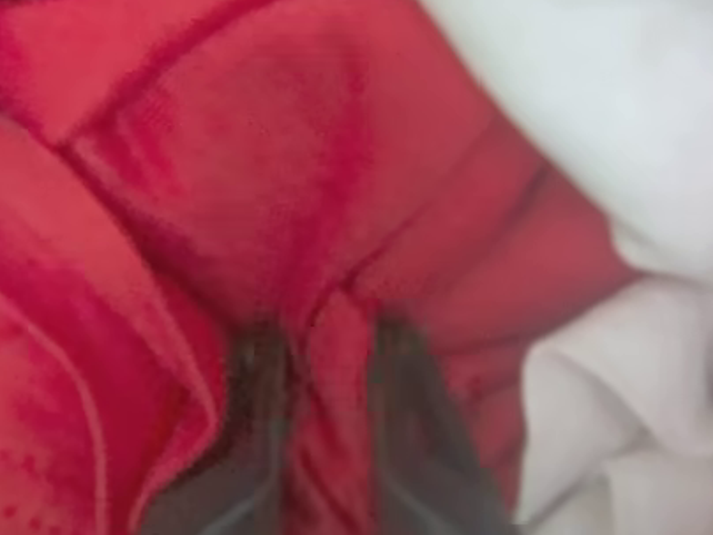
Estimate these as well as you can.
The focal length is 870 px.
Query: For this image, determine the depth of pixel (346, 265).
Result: Looks like 0.096 meters.
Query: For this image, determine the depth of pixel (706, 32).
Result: Looks like 0.077 meters.
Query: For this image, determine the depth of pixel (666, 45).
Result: Looks like 0.078 meters.
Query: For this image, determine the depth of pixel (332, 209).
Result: Looks like 0.092 meters.
